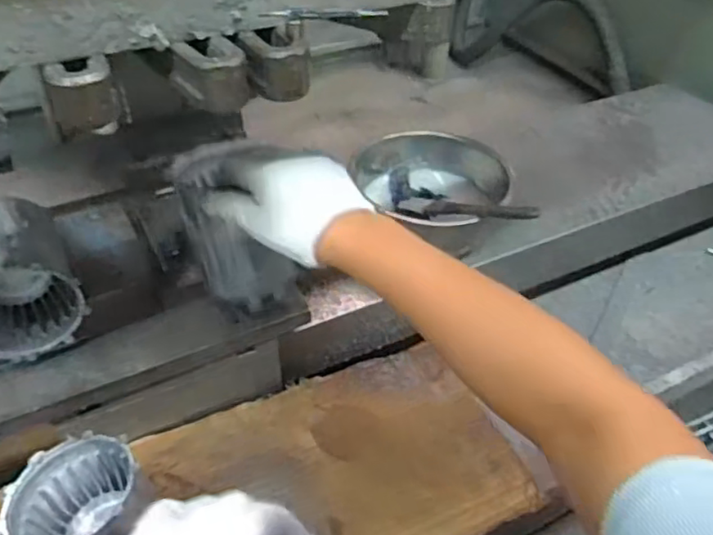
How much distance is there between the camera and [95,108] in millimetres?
309

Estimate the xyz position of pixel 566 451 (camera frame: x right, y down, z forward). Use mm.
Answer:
(126, 111, 374)

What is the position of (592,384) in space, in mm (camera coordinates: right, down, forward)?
(141, 70, 371)

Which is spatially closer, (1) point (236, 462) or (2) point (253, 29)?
(2) point (253, 29)

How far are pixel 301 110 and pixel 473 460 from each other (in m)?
0.835

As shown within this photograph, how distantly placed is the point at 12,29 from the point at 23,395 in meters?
0.334

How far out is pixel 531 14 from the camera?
4.418ft

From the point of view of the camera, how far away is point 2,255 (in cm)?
49.6

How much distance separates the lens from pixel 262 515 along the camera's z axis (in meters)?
0.376

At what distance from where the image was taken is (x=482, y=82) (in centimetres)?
134.1

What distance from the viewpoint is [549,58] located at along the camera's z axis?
135.1 cm

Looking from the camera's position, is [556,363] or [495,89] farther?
[495,89]

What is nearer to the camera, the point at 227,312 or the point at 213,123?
the point at 227,312

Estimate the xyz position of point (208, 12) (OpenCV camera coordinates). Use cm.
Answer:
(-7.8, -13.4, 33.0)

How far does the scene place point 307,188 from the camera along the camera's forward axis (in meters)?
0.467

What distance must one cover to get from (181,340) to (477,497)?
0.307 m

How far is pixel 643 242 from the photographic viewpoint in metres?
0.920

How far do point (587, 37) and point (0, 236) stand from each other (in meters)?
1.132

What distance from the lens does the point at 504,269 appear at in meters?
0.793

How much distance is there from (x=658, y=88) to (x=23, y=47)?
1025mm

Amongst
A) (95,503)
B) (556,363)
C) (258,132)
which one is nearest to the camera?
(556,363)

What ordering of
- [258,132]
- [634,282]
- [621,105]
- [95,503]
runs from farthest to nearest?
[258,132] > [621,105] > [634,282] > [95,503]

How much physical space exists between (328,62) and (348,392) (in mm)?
867
